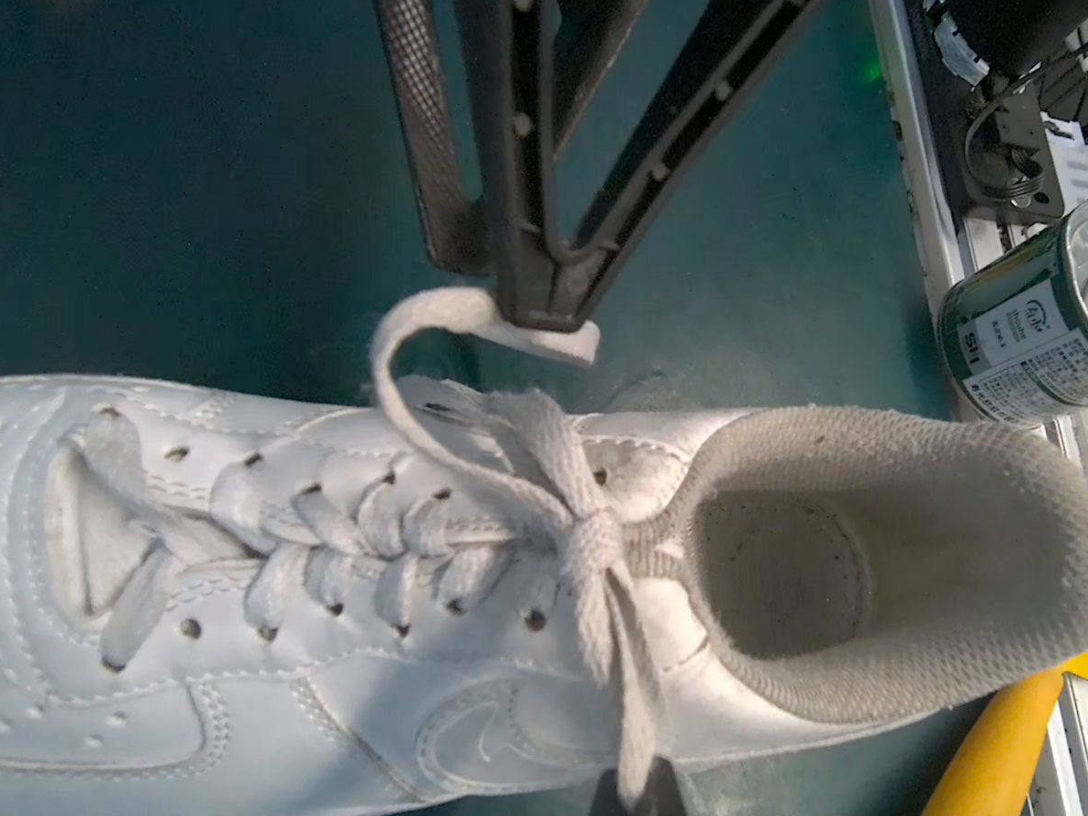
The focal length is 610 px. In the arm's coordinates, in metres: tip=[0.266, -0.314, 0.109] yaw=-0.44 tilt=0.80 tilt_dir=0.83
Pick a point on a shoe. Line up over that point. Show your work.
Shoe: at (143, 611)
Going straight down, the gripper lands at: (590, 762)
Error right in the image ~ -0.079 m
Error up in the image ~ 0.026 m
Image right, in the arm's axes = (cos(yaw), sin(yaw)) = (cos(-0.44), sin(-0.44)) = (0.905, -0.426)
Image up, in the arm's axes = (-sin(yaw), cos(yaw)) = (0.426, 0.905)
Move = error right * image right + error up * image up = -0.079 * (0.905, -0.426) + 0.026 * (0.426, 0.905) = (-0.060, 0.057) m
Target = tip + move = (0.266, -0.314) + (-0.060, 0.057) = (0.206, -0.257) m
Length of the move = sqrt((-0.060)**2 + 0.057**2) = 0.083 m
Lined up before moving (within 0.02 m)? 0.083 >= 0.02, so no
